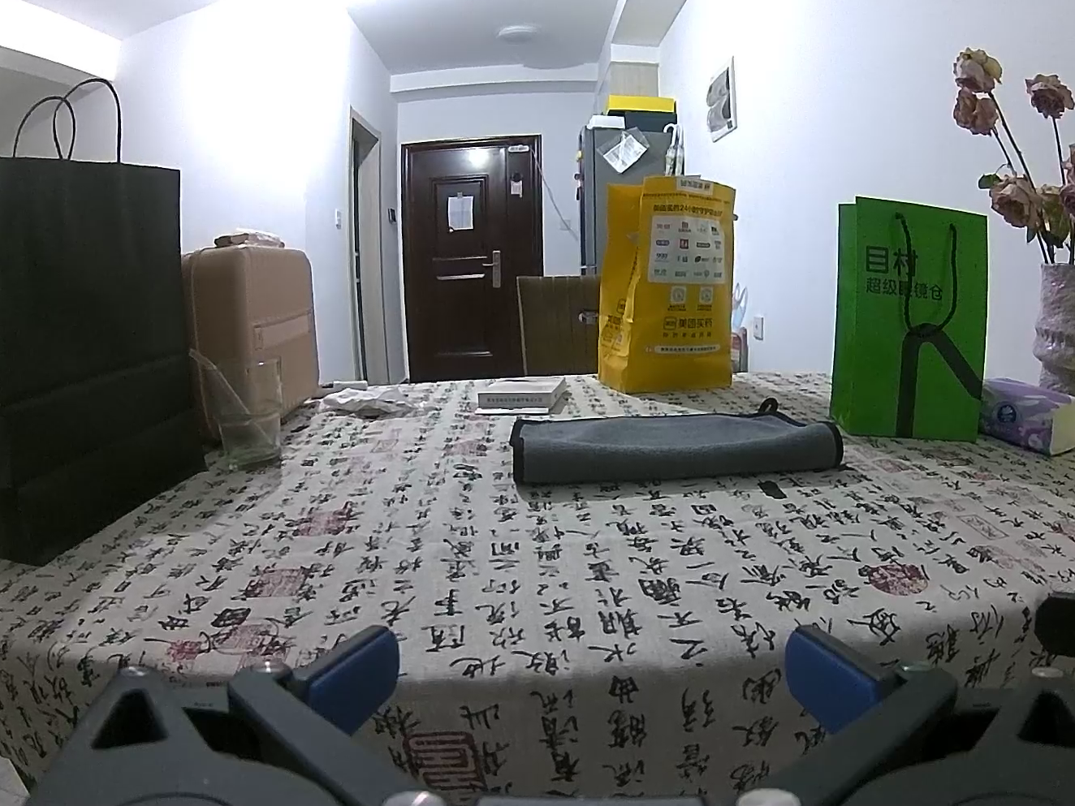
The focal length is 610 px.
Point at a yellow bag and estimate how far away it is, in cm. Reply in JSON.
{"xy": [667, 268], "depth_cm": 79.6}
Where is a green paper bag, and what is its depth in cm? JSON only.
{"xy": [914, 265], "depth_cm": 57.9}
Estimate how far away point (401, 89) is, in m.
4.034
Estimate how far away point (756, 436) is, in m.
0.549
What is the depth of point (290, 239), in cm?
260.8
